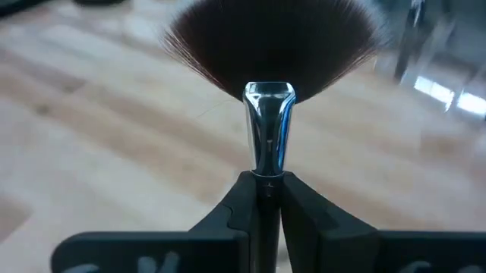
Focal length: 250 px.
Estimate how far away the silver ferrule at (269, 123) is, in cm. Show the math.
Actual size ≈ 3.6 cm
Opposite edges: (269, 82), (269, 177)
Size in pixels = 177 − 82 = 95 px
Depth = focal length × actual size ÷ size in pixels = 250 × 3.6 ÷ 95 = 9.5 cm
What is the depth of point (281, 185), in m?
0.093
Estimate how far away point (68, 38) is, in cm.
43.3
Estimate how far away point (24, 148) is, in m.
0.283
